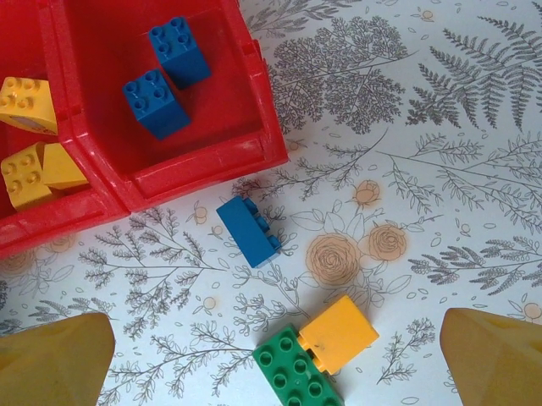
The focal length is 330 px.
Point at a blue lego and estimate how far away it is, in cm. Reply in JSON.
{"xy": [247, 226], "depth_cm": 22.4}
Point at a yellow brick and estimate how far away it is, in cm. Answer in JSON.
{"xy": [341, 331], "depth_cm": 20.2}
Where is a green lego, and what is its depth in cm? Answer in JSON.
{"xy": [292, 375], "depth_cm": 21.2}
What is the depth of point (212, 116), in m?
0.27
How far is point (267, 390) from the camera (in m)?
0.23
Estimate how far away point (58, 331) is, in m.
0.08
